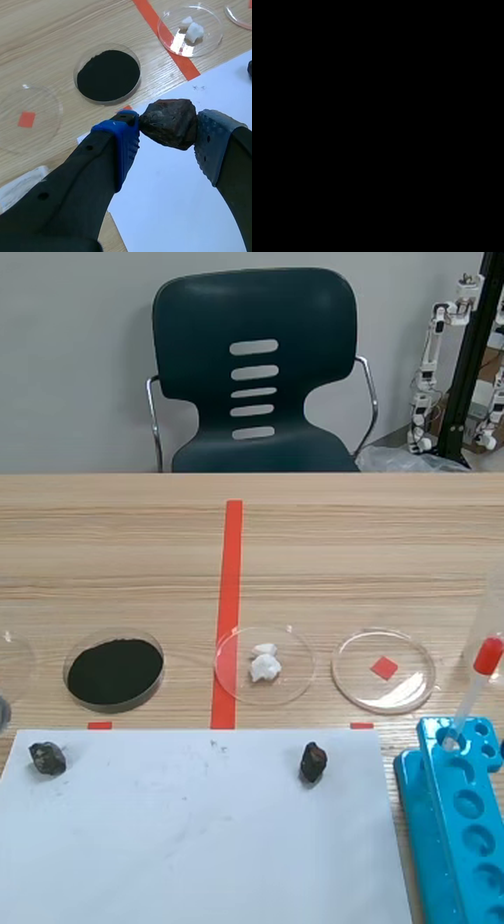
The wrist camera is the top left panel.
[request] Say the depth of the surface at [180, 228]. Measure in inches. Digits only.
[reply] 10.3
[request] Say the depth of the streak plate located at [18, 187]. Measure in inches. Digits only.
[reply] 11.3
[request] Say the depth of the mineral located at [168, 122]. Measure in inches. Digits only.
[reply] 5.2
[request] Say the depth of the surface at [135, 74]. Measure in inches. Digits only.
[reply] 13.0
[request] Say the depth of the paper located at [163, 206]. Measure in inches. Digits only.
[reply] 10.7
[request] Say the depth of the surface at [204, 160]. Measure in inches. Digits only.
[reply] 5.3
